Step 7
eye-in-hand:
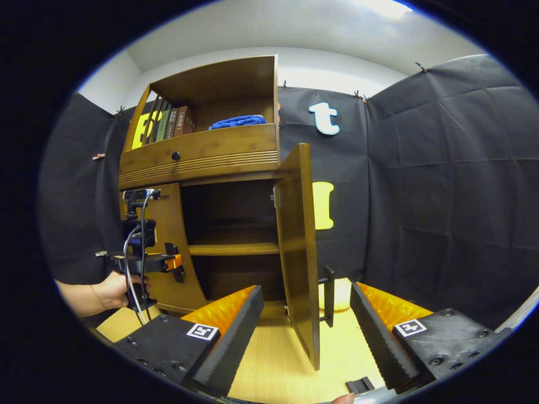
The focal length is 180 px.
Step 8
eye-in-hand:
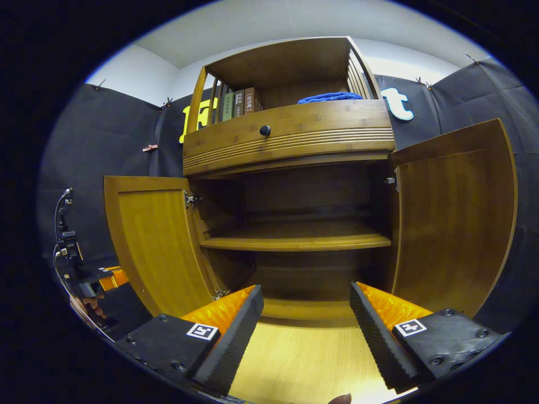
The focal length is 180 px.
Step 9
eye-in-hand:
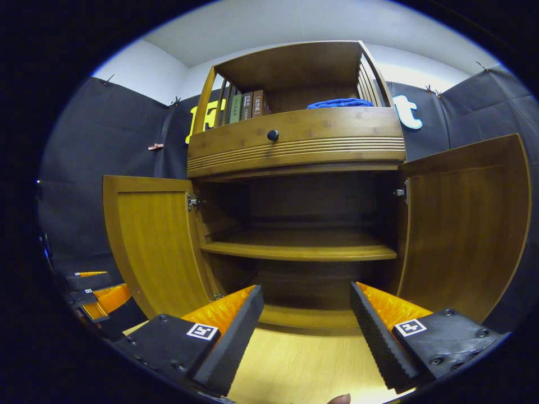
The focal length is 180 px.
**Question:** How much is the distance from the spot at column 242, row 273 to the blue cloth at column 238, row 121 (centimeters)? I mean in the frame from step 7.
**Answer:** Looks like 79.7cm.

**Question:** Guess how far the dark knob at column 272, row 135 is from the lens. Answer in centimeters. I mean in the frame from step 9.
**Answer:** Its depth is about 37.7cm.

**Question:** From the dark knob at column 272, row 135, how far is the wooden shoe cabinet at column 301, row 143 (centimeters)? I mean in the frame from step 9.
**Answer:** It's about 6.8cm.

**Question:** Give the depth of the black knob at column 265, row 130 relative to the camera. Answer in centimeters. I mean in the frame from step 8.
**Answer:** That's 38.8cm.

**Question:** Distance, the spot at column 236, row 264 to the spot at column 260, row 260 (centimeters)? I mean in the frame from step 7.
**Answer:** Approximately 12.8cm.

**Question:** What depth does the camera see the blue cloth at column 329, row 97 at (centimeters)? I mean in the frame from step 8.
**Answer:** I'd say 43.3cm.

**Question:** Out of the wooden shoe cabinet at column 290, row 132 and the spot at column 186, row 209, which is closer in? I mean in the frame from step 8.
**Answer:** The wooden shoe cabinet at column 290, row 132, it seems.

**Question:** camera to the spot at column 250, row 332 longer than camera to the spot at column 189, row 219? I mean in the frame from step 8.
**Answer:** No

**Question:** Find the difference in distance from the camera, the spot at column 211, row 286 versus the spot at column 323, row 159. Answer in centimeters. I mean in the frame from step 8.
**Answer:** 16.3cm behind.

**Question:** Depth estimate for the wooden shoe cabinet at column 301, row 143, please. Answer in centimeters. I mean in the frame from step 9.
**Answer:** It's roughly 37.2cm from the lens.

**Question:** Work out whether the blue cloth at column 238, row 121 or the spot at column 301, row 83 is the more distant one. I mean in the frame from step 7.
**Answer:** My answer is the spot at column 301, row 83.

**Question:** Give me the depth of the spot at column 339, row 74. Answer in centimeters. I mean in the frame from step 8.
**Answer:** Depth: 64.2cm.

